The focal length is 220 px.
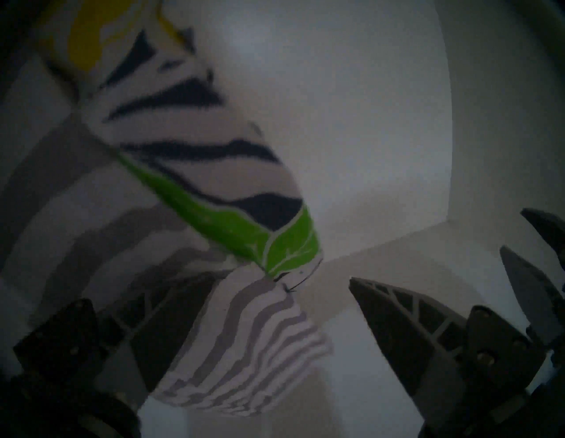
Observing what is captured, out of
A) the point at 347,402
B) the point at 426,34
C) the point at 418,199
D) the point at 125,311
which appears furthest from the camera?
the point at 418,199

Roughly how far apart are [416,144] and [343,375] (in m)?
0.523

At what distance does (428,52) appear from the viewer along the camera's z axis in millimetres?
380

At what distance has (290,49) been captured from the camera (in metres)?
0.363

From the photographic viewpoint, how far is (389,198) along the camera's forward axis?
1.786ft

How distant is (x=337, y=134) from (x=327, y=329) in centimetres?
41.6

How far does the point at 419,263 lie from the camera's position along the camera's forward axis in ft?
1.648

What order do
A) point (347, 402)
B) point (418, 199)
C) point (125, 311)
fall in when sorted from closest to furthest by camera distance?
point (125, 311) < point (347, 402) < point (418, 199)

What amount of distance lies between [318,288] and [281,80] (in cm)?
47.3

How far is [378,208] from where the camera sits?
21.88 inches

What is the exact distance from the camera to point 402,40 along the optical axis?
367mm

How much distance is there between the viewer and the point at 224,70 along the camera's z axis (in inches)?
14.43

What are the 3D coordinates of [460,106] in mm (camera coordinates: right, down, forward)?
(417, -259, 419)

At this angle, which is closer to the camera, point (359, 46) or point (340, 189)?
point (359, 46)

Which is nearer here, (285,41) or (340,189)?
(285,41)

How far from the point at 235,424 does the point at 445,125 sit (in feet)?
2.557

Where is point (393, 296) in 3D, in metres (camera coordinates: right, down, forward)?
(0.045, 0.032, 0.082)

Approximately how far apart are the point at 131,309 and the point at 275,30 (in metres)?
0.464

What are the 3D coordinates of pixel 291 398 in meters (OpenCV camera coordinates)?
(0.019, 0.319, 0.340)

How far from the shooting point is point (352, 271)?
54.7 centimetres

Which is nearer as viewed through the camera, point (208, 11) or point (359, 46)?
point (208, 11)

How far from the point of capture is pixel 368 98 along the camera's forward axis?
421 mm

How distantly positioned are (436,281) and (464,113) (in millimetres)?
392
